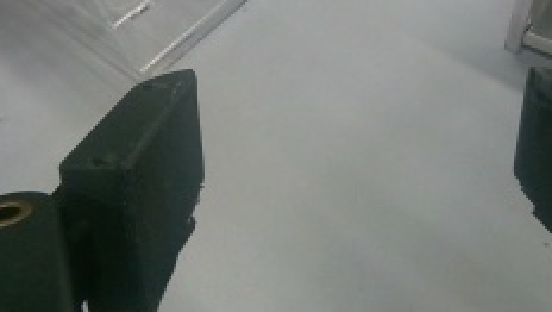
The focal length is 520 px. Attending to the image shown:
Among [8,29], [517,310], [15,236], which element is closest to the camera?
[15,236]

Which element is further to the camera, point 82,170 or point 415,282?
point 415,282

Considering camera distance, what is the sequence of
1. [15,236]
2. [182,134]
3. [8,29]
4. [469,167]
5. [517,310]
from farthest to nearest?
[8,29], [469,167], [517,310], [182,134], [15,236]

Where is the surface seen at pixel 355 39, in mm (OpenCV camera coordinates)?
(34, -50, 215)

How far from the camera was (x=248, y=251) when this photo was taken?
0.175 metres

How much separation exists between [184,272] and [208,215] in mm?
20

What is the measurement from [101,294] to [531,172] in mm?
76

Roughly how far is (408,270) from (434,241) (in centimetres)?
1.3

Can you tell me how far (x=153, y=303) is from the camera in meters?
0.081

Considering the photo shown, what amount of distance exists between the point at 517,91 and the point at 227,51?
4.72 inches

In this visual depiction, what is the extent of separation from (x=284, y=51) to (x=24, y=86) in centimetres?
11.2

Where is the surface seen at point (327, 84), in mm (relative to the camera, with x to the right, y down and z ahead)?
(21, -29, 205)

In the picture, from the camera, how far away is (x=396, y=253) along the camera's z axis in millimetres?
166

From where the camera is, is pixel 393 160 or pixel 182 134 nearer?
pixel 182 134

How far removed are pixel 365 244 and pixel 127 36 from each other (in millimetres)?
123

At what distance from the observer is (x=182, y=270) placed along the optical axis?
17.6cm

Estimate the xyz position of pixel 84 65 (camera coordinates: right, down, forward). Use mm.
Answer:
(-83, -40, 231)

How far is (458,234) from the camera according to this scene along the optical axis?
16.6 cm

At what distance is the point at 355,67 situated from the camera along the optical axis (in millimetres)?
207

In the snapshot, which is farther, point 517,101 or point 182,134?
point 517,101

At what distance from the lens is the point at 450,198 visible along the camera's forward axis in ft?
0.564

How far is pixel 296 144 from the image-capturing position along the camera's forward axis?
0.633ft

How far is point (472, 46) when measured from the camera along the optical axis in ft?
0.666
